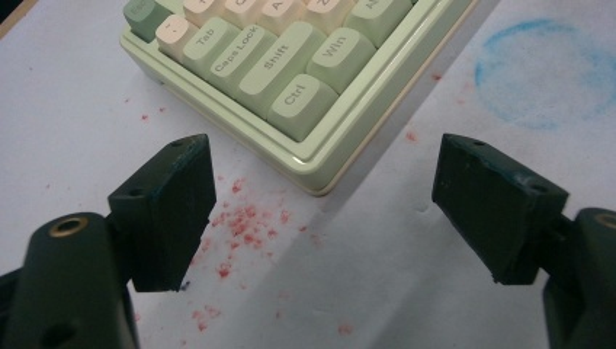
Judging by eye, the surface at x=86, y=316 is 5 centimetres from the camera.
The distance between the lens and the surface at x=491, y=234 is 9 centimetres.
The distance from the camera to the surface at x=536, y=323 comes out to 12 centimetres.
